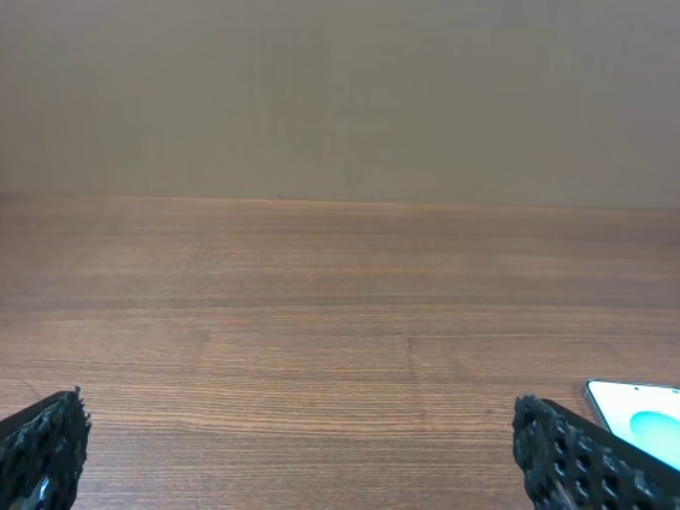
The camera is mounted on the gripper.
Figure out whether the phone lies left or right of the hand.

right

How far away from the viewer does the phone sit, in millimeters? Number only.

308

